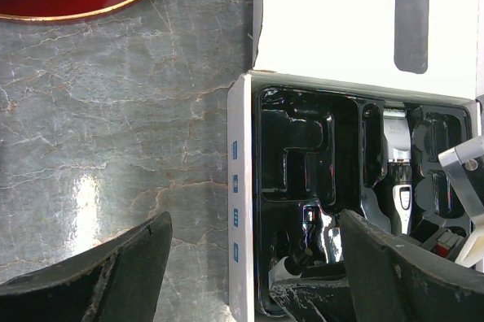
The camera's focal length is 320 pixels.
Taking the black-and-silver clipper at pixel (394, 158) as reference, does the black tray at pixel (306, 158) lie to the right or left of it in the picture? Left
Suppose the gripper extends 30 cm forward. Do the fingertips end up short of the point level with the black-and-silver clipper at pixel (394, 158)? Nope
